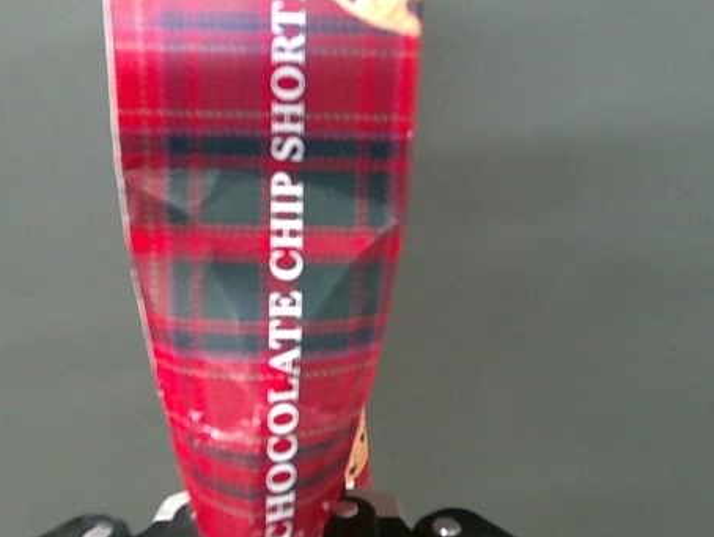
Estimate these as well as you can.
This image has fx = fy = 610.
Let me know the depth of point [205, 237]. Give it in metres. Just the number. 0.068
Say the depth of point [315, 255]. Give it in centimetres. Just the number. 7.0
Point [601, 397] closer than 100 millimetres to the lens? no
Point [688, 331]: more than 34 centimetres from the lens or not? no
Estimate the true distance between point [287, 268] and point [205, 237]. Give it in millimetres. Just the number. 10
